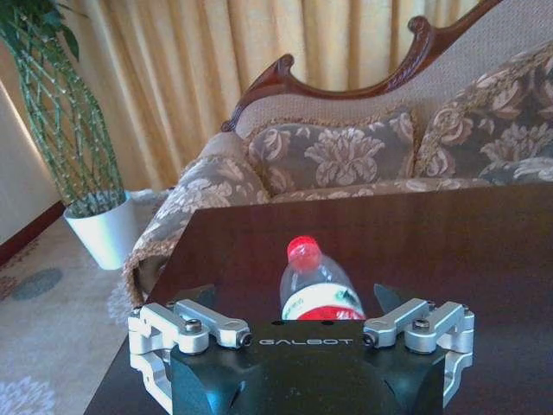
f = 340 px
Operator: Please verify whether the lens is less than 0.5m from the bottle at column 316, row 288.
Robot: yes
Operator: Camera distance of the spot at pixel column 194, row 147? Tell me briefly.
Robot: It's roughly 2.27m from the lens.
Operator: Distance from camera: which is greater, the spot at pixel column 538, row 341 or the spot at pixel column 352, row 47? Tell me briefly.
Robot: The spot at pixel column 352, row 47, I'd say.
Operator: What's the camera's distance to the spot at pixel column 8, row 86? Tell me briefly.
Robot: About 2.11m from the camera.
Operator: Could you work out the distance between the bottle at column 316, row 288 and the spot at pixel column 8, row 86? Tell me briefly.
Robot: About 2.66m, straight-line.
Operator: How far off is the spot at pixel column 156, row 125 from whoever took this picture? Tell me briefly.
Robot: The camera is 2.20m from the spot at pixel column 156, row 125.
